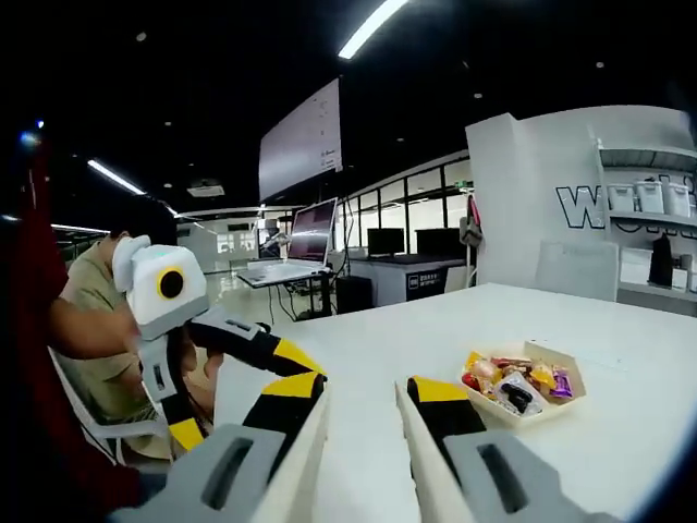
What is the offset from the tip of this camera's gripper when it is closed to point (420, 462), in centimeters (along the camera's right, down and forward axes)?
(0.6, 0.0, -7.9)

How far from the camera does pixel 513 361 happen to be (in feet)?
0.996

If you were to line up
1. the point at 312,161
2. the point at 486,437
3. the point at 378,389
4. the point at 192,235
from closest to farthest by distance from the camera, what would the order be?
the point at 486,437 < the point at 378,389 < the point at 312,161 < the point at 192,235

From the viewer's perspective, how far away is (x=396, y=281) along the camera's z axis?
92.97 inches

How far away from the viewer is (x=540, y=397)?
0.195 meters

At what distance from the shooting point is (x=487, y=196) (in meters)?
2.349

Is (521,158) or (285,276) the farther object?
(521,158)

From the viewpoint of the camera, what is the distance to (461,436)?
0.056 metres

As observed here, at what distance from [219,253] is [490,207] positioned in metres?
5.651

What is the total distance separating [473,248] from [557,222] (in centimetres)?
111.9

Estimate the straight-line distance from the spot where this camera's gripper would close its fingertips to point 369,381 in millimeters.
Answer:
239

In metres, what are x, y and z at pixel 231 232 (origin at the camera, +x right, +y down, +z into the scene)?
(-3.250, -1.014, 4.959)

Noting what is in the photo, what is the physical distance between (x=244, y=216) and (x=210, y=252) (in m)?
1.247

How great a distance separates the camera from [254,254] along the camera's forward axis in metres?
5.206

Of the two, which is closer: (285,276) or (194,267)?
(194,267)

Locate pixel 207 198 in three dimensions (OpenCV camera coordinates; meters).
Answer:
(-3.905, -1.881, 4.589)

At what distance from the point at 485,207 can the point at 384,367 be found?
265.0 centimetres

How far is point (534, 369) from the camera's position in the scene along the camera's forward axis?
24.3 cm

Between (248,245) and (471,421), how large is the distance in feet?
19.383

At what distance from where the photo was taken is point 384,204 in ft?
15.997

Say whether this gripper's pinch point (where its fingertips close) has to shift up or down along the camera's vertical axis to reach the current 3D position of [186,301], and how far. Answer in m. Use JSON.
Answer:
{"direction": "up", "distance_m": 0.032}

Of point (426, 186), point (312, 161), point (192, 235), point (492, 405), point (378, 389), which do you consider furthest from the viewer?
point (192, 235)

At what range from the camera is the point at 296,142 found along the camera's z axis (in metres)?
0.724

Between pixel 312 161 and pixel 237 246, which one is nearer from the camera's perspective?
pixel 312 161

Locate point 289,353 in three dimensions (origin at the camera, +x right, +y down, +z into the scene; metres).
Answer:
(-0.060, 0.065, 0.172)

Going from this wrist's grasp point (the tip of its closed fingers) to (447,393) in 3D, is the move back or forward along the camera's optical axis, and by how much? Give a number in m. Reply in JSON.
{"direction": "back", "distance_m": 0.046}

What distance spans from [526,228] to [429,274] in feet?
4.120
